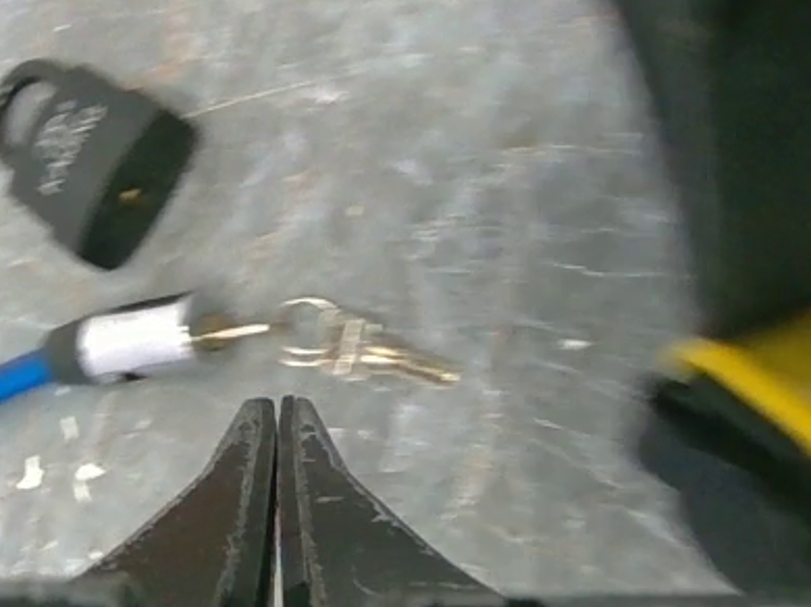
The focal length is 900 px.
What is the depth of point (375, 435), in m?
0.253
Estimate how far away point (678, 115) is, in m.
0.113
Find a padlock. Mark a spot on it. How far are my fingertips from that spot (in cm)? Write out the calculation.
Where the fingertips would meet: at (276, 421), depth: about 14.9 cm
Padlock: at (94, 148), depth: about 28.3 cm
Forward = object depth - fingertip depth = 28.3 - 14.9 = 13.4 cm
Right of the fingertips: about -5.9 cm
Down from the fingertips: about -6.9 cm
Straight-line distance = sqrt(forward^2 + right^2 + down^2) = sqrt(13.4^2 + (-5.9)^2 + (-6.9)^2) = 16.2 cm
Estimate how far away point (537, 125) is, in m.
0.247
